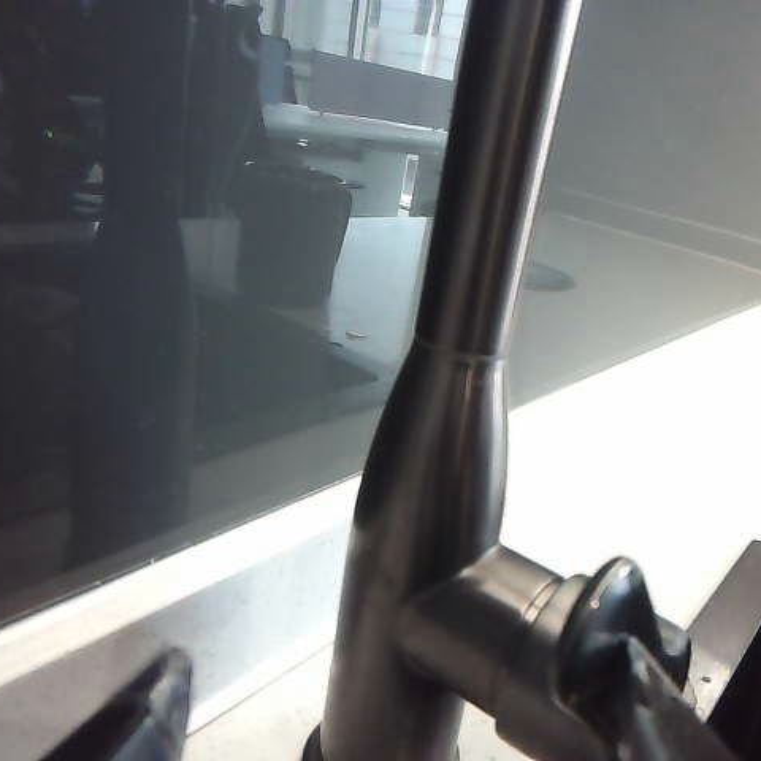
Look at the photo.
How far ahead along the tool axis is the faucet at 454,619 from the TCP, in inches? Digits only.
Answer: 2.5
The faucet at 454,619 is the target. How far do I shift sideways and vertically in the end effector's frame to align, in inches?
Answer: 0.2 right; 2.3 down
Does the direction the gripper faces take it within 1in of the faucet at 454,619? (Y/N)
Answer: N.
